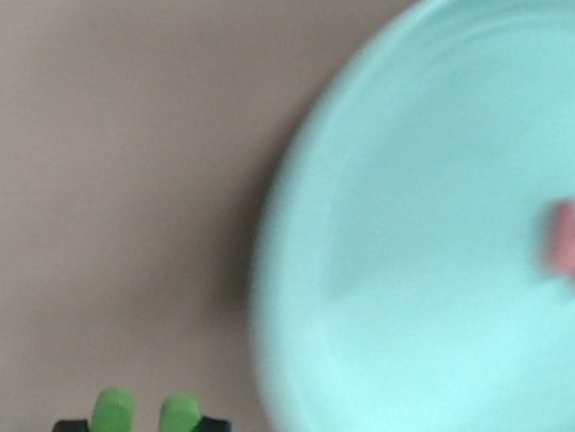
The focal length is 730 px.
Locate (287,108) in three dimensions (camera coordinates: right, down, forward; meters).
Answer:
(-0.001, -0.033, 0.228)

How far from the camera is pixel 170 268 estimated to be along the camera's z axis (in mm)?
228

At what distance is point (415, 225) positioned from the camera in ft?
0.790

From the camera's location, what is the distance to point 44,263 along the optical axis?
218 mm

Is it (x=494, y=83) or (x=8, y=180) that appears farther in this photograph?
(x=494, y=83)

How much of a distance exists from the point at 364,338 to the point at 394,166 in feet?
0.185

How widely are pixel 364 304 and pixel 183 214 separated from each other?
2.57 inches

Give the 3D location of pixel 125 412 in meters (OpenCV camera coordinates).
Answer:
(-0.034, 0.042, 0.152)

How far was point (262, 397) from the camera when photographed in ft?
0.805

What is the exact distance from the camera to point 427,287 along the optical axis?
24.6 centimetres

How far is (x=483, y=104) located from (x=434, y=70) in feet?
0.069

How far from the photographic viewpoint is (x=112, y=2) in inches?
8.19

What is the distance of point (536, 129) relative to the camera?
246 millimetres

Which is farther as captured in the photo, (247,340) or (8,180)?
(247,340)

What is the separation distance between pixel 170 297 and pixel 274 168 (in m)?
0.052

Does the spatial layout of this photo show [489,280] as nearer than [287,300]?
No

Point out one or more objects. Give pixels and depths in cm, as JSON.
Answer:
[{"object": "green plate", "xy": [432, 314], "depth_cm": 24.9}]

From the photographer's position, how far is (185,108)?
0.220 meters
